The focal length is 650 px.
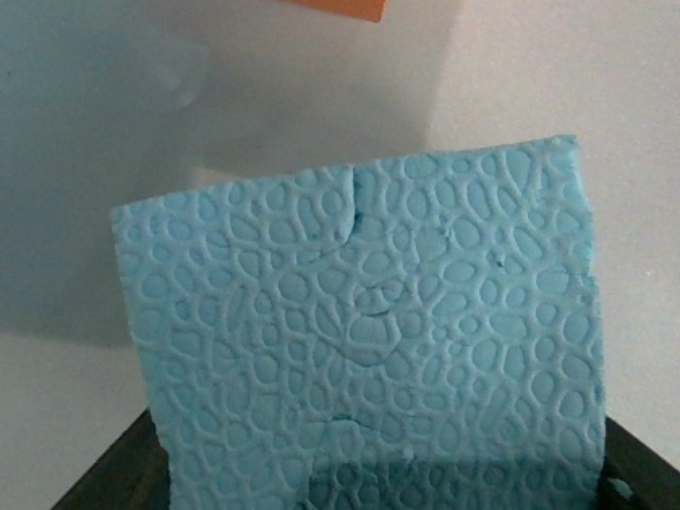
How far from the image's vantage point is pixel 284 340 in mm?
77

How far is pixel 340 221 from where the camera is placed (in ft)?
0.253

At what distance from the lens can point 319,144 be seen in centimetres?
14.2

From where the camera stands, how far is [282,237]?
0.252 ft

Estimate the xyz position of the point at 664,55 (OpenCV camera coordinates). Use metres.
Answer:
(0.071, -0.044, 0.146)

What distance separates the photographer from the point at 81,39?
5.48 inches

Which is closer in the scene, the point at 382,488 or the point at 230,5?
the point at 382,488

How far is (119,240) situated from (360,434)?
0.122 ft

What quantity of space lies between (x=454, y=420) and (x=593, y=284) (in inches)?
0.91

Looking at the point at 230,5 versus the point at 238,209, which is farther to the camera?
the point at 230,5

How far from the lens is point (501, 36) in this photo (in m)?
0.144

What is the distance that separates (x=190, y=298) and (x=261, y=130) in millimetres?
73

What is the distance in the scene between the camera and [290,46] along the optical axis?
5.55 inches

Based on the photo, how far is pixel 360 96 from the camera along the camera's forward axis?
0.467 ft

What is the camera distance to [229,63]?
140mm

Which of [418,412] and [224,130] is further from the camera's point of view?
[224,130]

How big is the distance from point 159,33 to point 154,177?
0.032 meters

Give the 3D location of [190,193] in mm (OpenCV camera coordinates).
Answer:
(-18, -7, 76)

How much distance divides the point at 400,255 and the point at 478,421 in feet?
0.072

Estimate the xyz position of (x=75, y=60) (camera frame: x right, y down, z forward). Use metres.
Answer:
(-0.058, -0.043, 0.139)
